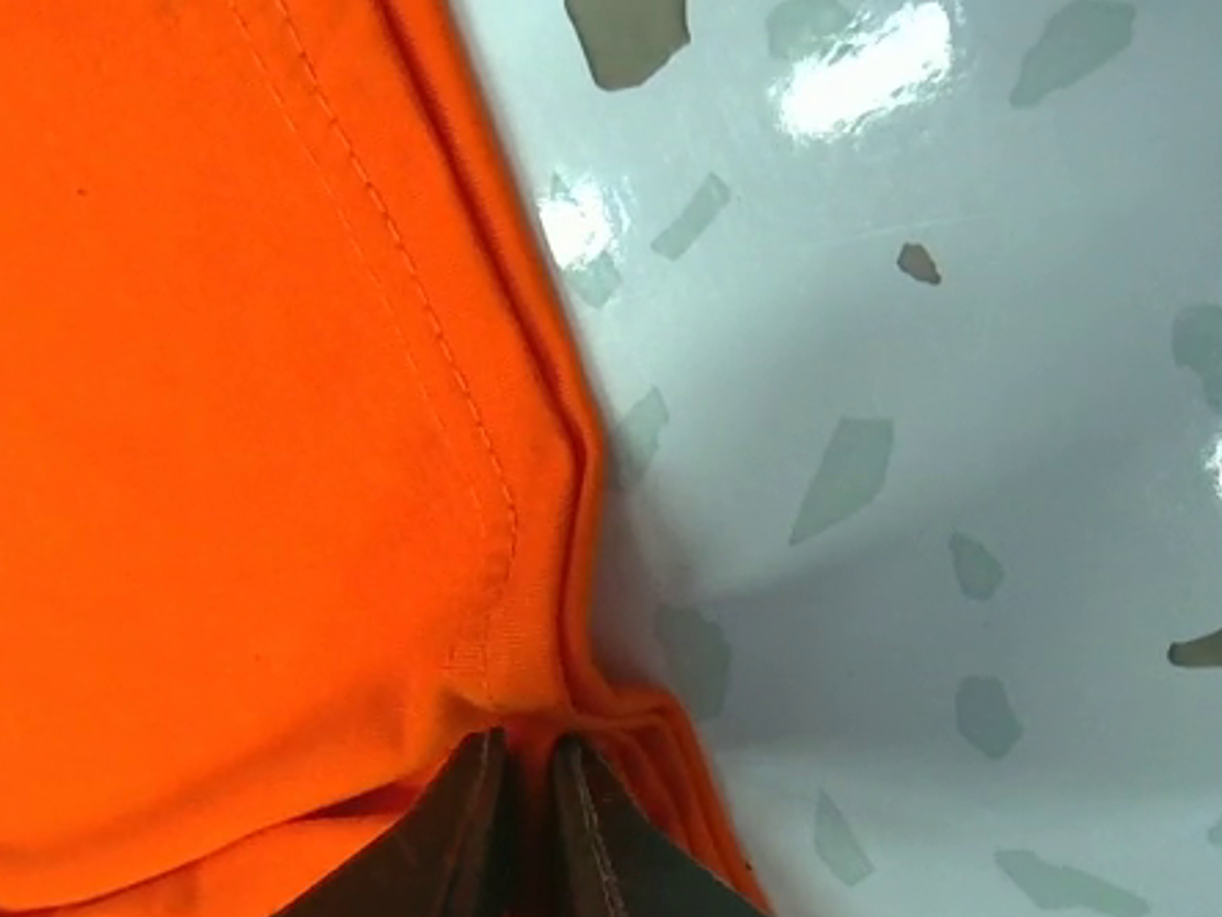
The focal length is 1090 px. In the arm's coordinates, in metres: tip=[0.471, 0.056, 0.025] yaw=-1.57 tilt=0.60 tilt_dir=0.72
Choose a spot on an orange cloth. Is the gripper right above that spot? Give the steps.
Orange cloth: at (119, 441)
Spot straight below the gripper: (526, 753)
Gap right in the picture ~ -0.073 m
Gap up in the picture ~ 0.033 m
Picture right, in the arm's axes = (cos(yaw), sin(yaw)) = (cos(-1.57), sin(-1.57)) = (0.001, -1.000)
Picture up, in the arm's axes = (-sin(yaw), cos(yaw)) = (1.000, 0.001)
Move = gap right * picture right + gap up * picture up = -0.073 * (0.001, -1.000) + 0.033 * (1.000, 0.001) = (0.033, 0.073) m
Goal = tip + move = (0.471, 0.056) + (0.033, 0.073) = (0.504, 0.129) m
Length of the move = sqrt(0.033**2 + 0.073**2) = 0.080 m
Lined up (within 0.02 m)? 0.080 >= 0.02, so no
